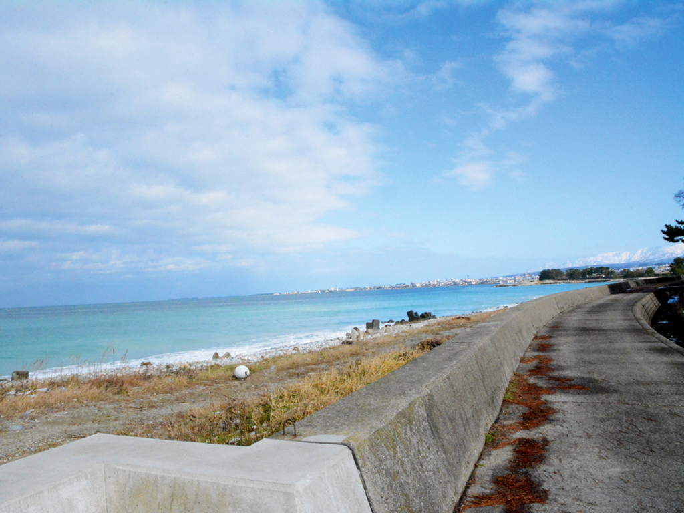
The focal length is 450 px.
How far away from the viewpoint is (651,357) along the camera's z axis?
848 centimetres

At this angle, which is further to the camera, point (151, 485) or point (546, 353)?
point (546, 353)

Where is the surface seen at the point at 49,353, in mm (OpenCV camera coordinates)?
(-21717, 7157, 33031)

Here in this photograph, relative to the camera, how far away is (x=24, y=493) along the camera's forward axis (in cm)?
209

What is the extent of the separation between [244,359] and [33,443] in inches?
556

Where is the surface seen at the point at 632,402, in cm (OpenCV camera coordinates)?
(369, 185, 565)

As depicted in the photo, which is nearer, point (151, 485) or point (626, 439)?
point (151, 485)

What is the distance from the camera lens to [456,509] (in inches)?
130

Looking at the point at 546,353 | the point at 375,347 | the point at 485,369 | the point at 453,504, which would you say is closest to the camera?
the point at 453,504

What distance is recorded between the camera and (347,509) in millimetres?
2229

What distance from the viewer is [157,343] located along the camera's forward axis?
121 ft

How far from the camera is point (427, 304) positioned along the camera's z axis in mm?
77250

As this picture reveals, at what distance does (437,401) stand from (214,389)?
9.38m

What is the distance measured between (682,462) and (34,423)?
33.2 ft

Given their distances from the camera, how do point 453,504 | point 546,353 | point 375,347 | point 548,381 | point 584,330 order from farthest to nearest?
1. point 375,347
2. point 584,330
3. point 546,353
4. point 548,381
5. point 453,504

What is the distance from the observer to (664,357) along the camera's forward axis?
841cm

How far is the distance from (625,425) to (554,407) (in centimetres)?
91

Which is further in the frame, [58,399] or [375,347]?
[375,347]

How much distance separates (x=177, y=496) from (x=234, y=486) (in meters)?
0.36

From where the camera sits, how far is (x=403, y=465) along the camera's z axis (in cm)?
290

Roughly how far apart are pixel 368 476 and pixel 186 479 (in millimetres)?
987

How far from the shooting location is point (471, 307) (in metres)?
63.2

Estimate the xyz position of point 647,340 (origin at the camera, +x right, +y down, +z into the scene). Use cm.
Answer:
(724, 199, 1055)
